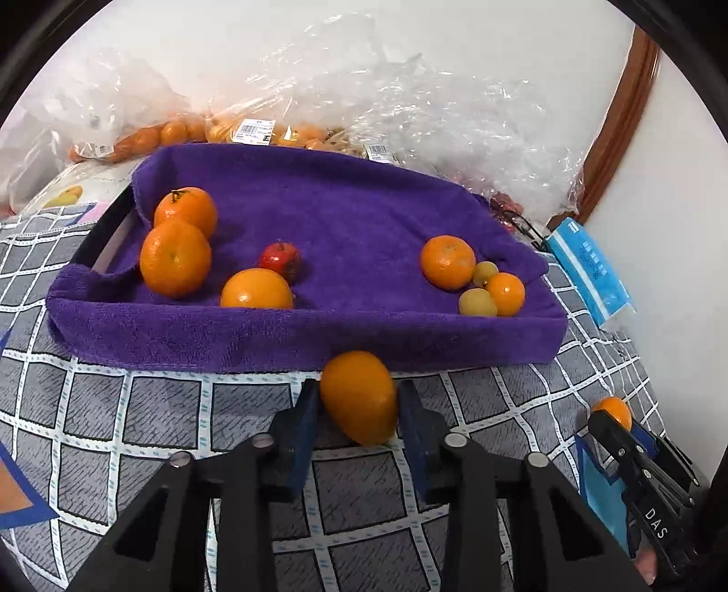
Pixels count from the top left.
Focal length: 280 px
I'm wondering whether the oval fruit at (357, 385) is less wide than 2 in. Yep.
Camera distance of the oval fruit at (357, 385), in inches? Approx. 4.1 in.
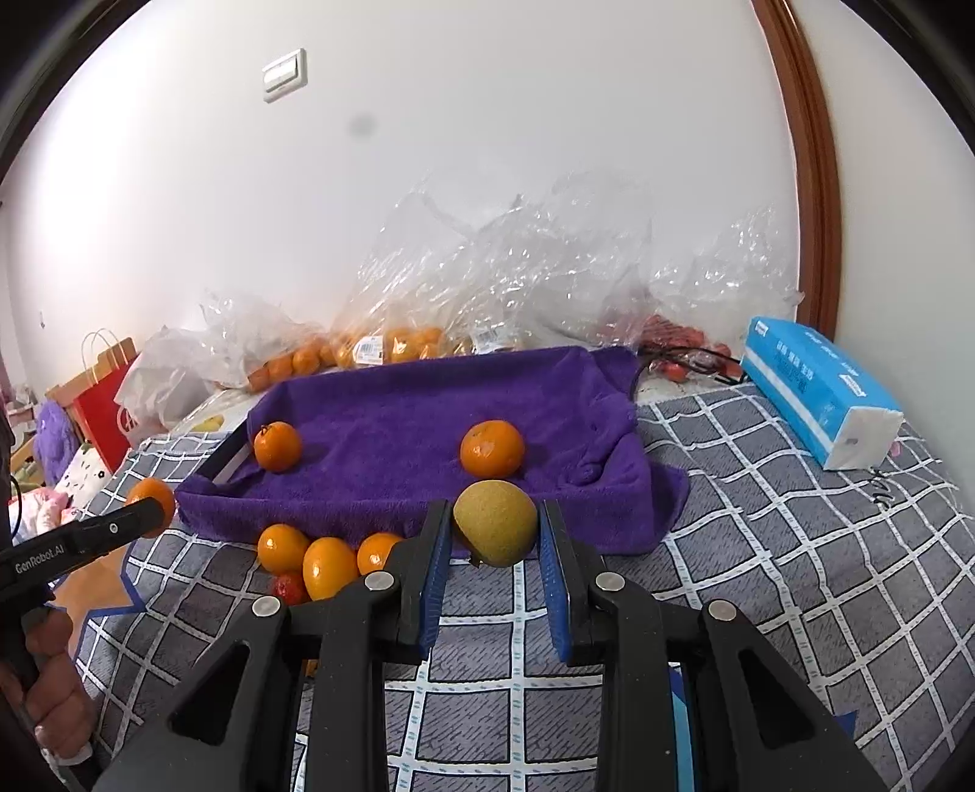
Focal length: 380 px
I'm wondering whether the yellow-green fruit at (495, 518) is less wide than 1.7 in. Yep.
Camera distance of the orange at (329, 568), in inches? Approx. 6.6 in.
